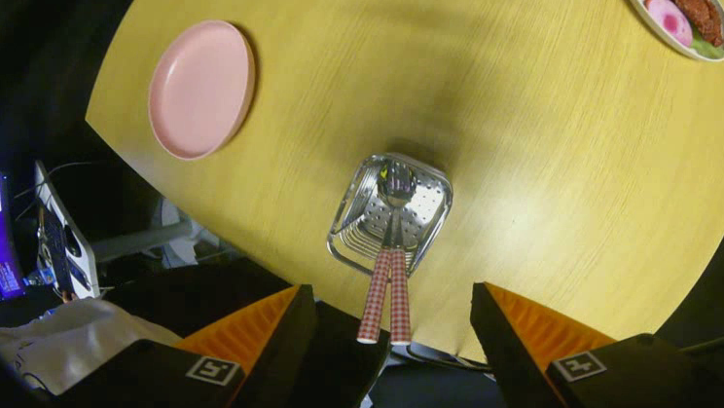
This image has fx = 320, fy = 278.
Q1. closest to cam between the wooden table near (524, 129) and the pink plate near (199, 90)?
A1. the wooden table

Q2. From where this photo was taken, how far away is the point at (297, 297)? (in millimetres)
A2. 140 millimetres

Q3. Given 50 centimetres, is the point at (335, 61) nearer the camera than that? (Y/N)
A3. Y

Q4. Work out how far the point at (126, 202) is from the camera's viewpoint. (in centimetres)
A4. 143.5 centimetres

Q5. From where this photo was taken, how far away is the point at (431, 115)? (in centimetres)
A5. 30.8 centimetres

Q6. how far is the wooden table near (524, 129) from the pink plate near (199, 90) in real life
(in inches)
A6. 16.6 inches

